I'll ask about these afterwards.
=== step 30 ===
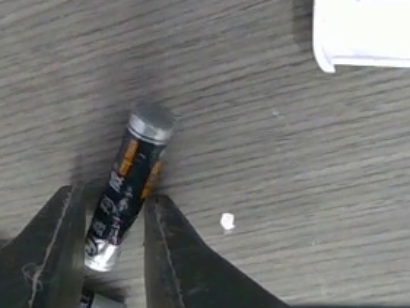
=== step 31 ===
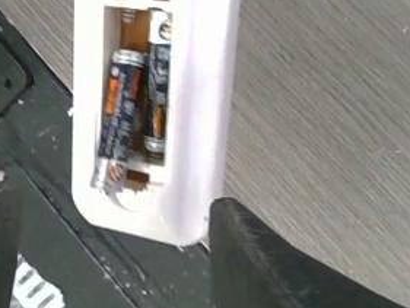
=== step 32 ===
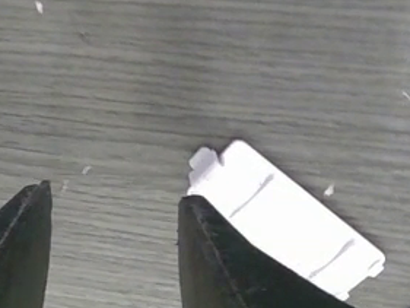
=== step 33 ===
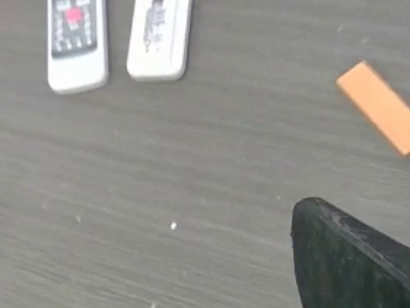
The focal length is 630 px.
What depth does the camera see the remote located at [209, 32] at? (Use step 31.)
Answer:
~17.2 centimeters
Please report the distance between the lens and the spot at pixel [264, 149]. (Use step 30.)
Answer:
~14.4 centimeters
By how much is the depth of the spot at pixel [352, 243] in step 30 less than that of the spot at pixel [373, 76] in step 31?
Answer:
22.2 centimeters
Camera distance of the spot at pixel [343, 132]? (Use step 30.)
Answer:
~14.2 centimeters
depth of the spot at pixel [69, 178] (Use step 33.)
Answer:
~52.4 centimeters
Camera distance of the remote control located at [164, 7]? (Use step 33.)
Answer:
~53.6 centimeters
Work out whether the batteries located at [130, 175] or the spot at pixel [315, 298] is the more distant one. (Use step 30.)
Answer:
the spot at pixel [315, 298]
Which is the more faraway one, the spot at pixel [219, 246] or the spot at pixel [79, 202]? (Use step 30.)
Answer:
the spot at pixel [219, 246]
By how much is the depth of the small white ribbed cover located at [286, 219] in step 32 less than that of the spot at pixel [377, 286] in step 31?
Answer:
20.0 centimeters
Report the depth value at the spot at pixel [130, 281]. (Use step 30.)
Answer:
~16.3 centimeters
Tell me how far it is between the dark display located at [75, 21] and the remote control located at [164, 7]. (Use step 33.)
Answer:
~8.5 centimeters
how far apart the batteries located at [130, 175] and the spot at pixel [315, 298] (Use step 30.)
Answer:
~5.8 centimeters
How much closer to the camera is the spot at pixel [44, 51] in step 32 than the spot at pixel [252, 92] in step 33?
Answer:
34.0 centimeters
